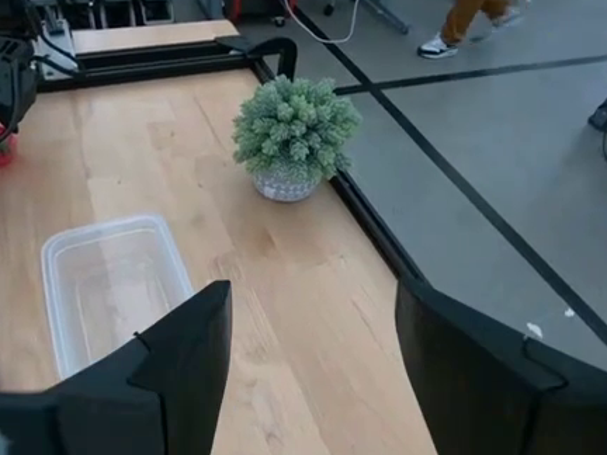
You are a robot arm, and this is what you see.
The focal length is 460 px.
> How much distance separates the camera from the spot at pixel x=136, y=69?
~27.5 in
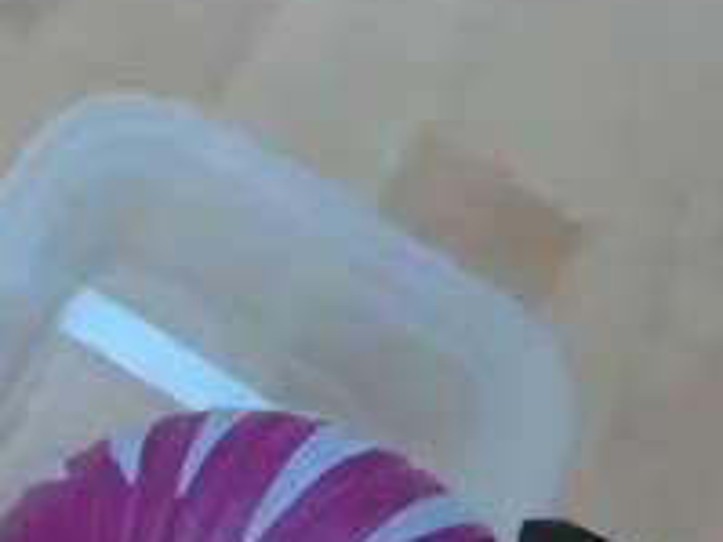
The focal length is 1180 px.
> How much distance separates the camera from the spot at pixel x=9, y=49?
~10.7 in
